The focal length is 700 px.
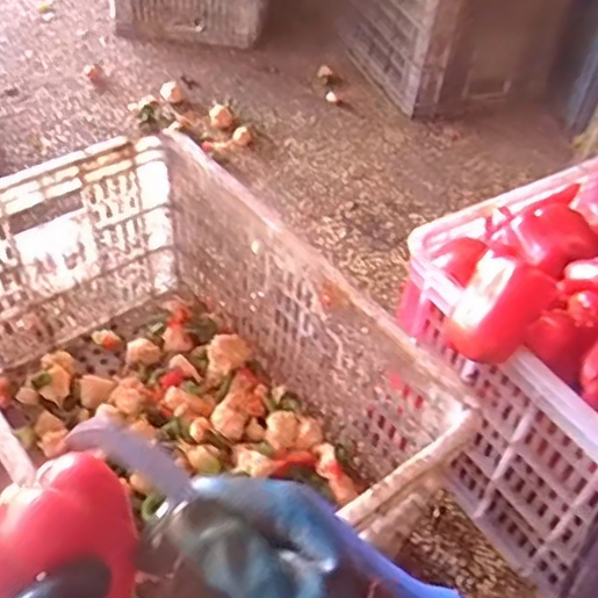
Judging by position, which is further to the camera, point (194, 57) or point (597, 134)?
point (194, 57)

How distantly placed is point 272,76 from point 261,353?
0.822m

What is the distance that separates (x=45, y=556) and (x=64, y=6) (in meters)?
1.638

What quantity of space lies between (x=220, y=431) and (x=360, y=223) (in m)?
0.515

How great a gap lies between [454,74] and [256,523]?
125.3 centimetres

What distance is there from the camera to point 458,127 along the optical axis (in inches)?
57.39

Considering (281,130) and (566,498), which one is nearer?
(566,498)

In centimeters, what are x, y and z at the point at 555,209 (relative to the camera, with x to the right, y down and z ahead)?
(27.4, -9.6, 75.5)

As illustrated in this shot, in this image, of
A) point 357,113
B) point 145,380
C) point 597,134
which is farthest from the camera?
point 357,113

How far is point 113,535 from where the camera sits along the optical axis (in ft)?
1.052

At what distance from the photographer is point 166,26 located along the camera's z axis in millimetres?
1570

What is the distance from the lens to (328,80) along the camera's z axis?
4.925 feet

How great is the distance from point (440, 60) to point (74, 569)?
1240 mm

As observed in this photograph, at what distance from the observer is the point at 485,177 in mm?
1317

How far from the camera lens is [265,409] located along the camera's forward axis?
857mm

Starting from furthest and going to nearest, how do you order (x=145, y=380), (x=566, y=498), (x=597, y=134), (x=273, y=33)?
(x=273, y=33) → (x=597, y=134) → (x=145, y=380) → (x=566, y=498)

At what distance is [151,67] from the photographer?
1490 mm

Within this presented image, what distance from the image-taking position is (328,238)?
1177 millimetres

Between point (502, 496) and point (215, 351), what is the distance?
372 mm

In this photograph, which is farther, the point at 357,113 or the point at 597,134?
the point at 357,113

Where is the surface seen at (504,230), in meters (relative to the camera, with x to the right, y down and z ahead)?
(0.223, -0.074, 0.766)

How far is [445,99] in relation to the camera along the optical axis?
141.5cm

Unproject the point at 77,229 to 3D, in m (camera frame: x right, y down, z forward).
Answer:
(-0.271, -0.085, 0.844)
